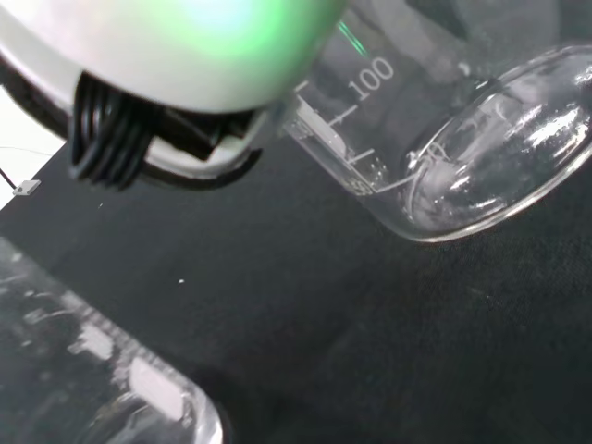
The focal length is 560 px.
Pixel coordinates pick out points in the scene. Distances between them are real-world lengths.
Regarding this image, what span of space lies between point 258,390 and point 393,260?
6.0 centimetres

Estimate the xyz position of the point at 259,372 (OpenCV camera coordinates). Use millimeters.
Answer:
(-13, 49, 185)

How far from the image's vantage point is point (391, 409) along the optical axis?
14.7 centimetres

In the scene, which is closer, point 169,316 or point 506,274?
point 506,274

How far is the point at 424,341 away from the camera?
0.513 ft

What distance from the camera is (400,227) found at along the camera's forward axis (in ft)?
0.637

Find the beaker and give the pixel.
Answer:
[444,139]

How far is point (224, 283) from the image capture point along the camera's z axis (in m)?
0.233

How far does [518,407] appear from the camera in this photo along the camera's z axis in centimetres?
12.9

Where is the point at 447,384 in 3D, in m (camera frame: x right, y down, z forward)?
(0.037, 0.041, 0.143)

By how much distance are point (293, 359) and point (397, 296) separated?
0.039 m

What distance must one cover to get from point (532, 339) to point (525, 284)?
0.017 m

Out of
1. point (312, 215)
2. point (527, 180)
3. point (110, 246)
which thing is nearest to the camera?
point (527, 180)

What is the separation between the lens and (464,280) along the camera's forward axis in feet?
0.537

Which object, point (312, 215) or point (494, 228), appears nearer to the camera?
point (494, 228)

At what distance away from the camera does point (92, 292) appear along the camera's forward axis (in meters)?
0.296

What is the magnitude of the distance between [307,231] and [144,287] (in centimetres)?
9.2

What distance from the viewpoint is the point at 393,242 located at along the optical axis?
192 mm
